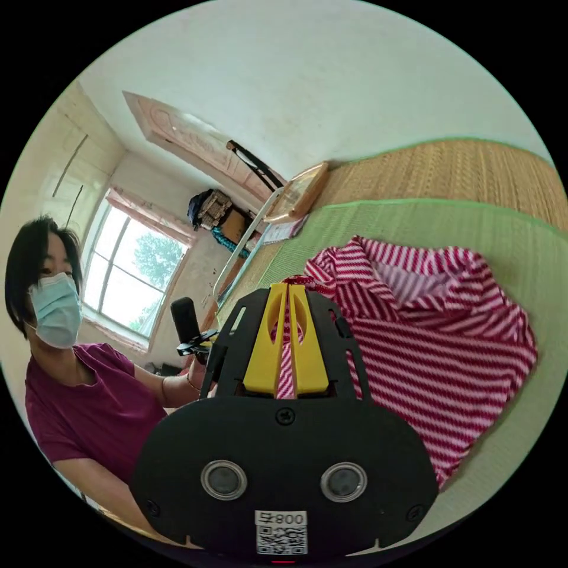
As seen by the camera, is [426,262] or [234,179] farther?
[234,179]

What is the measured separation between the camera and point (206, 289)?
3199 mm

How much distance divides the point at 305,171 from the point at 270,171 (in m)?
0.371

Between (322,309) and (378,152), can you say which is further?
(378,152)

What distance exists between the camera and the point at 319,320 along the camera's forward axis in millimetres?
88

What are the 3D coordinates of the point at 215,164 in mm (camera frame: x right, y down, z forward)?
(-848, -1460, 1519)

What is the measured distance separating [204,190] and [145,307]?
2.646 m

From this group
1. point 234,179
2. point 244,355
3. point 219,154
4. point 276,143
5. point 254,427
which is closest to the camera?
point 254,427

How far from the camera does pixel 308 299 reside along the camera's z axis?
0.337 feet

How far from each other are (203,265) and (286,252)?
2889 millimetres

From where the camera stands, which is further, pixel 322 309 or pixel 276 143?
pixel 276 143

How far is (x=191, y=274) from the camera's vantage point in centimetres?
297.0

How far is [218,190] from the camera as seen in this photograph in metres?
1.990

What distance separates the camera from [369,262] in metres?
0.319

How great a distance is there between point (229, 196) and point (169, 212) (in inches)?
50.59

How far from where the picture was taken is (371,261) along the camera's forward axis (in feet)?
1.073

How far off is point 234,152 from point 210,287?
272.8 centimetres

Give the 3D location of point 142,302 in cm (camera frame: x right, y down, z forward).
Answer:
(-305.5, 28.3, 270.9)

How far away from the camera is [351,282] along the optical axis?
34.4 cm

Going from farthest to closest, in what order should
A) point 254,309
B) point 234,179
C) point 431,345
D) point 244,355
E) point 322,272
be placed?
point 234,179, point 322,272, point 431,345, point 254,309, point 244,355

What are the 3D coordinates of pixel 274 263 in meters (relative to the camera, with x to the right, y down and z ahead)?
(-0.055, -0.112, 0.719)

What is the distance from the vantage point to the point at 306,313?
9.3cm

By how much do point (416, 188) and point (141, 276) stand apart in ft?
12.797
